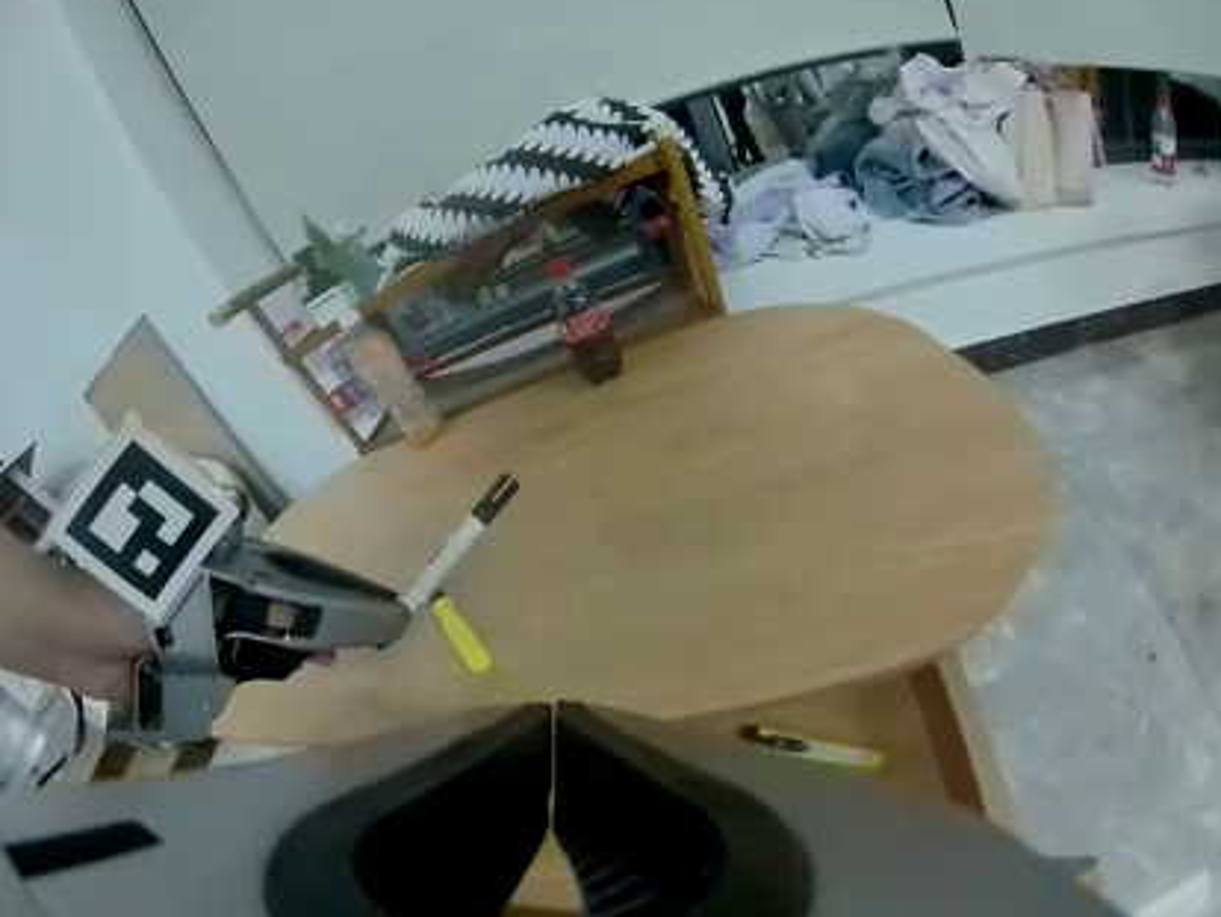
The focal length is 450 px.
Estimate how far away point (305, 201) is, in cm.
92.3
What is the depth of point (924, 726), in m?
0.240
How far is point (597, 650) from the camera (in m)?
0.289
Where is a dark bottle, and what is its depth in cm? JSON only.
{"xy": [582, 316], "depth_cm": 50.5}
